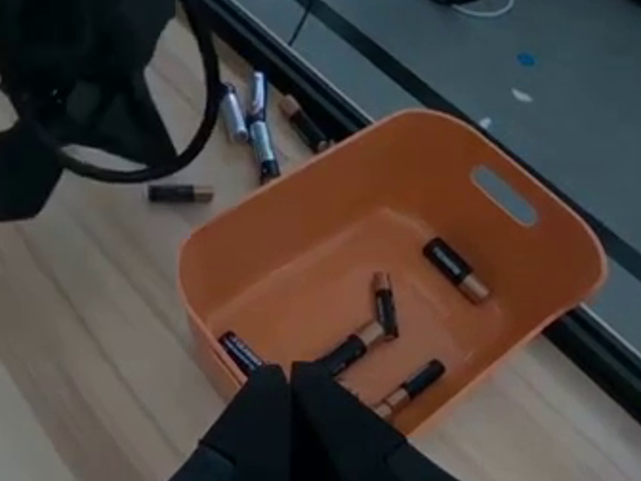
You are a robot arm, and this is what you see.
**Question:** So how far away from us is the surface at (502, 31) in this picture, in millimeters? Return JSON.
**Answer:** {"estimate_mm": 2061}

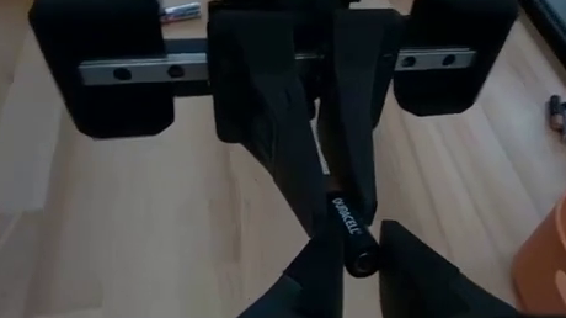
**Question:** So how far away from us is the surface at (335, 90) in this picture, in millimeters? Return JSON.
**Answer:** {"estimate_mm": 142}

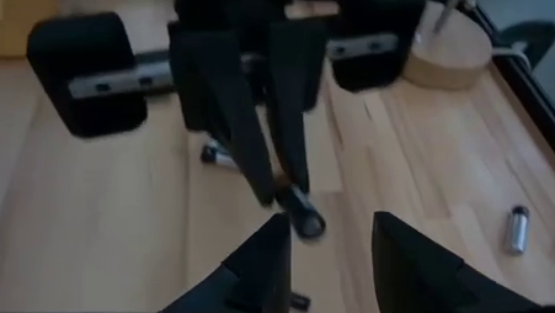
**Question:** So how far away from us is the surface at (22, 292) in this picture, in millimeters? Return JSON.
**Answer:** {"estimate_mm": 266}

